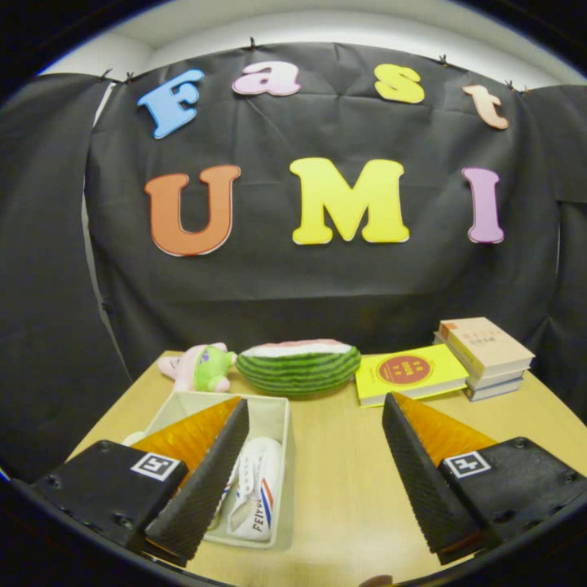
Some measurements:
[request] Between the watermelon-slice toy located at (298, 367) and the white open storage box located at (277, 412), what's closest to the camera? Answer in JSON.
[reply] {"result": "white open storage box"}
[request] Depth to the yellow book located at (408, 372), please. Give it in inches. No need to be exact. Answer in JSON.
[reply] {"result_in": 23}
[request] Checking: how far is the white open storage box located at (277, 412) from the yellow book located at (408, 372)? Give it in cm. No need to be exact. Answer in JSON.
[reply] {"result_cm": 37}
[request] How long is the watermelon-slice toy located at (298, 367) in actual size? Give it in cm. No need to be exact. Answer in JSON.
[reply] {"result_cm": 28}
